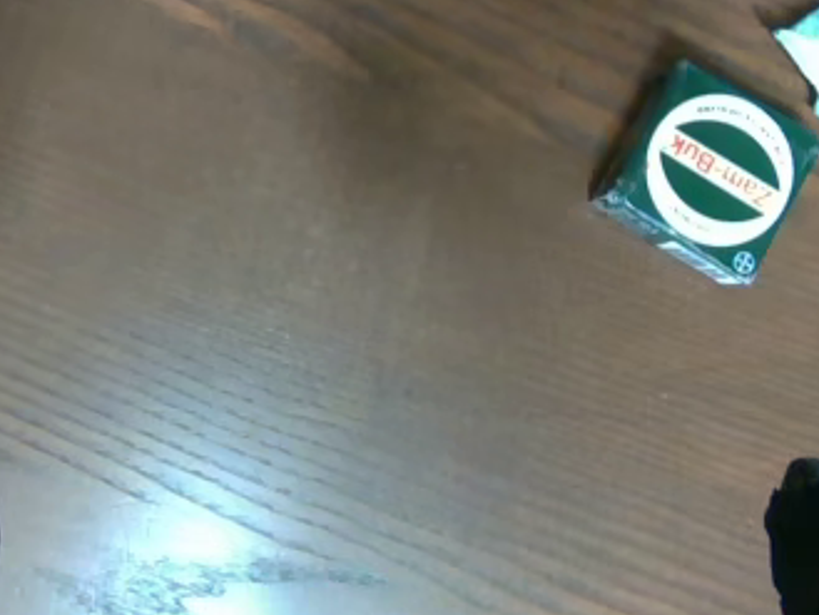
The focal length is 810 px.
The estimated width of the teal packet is 2.5 inches.
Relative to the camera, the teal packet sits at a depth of 11.6 inches.
